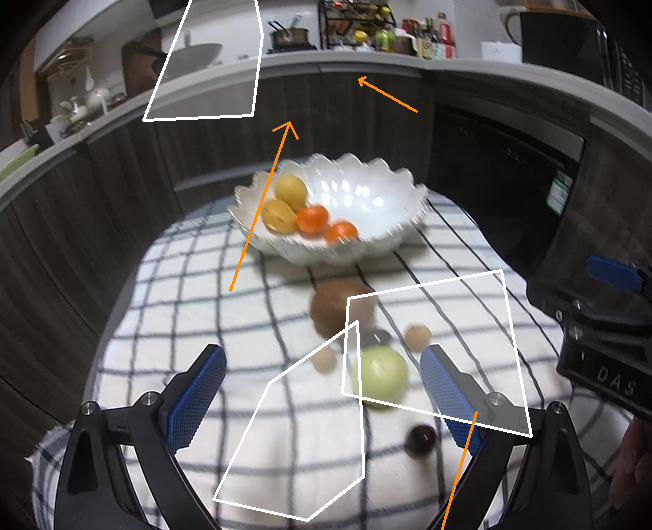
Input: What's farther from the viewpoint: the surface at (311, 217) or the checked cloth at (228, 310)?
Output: The surface at (311, 217)
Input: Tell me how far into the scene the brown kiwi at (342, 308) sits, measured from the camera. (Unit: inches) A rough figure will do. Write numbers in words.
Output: Nine inches
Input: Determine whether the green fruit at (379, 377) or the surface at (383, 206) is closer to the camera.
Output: The green fruit at (379, 377)
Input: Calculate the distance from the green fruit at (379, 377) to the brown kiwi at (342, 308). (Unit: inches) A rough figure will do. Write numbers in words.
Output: Three inches
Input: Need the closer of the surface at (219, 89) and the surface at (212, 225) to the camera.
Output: The surface at (212, 225)
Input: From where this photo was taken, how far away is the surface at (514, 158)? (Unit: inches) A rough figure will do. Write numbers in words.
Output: Sixteen inches
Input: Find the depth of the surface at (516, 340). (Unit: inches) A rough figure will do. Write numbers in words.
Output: Eight inches
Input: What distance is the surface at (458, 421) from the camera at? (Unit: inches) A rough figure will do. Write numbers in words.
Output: Three inches
